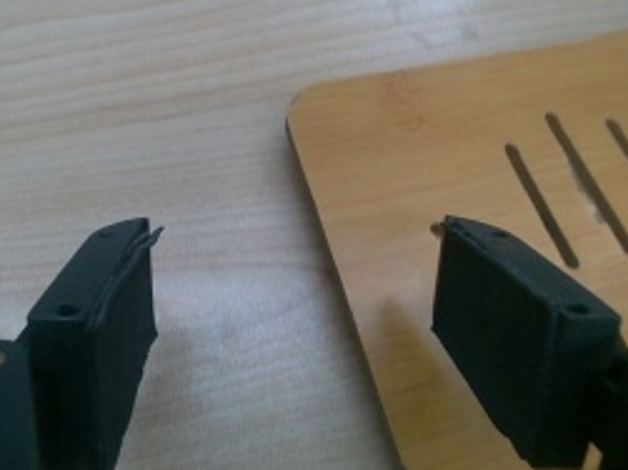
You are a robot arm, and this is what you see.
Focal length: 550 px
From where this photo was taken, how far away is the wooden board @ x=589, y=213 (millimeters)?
136 millimeters
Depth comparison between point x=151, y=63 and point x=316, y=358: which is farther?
point x=151, y=63
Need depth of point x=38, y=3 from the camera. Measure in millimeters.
161 millimeters
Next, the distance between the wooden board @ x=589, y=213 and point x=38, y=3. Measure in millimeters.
168 millimeters
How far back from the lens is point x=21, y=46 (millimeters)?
153 millimeters
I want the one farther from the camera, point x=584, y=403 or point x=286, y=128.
point x=286, y=128
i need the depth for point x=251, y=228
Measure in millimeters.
137 millimeters
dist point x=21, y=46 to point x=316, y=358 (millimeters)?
126 millimeters
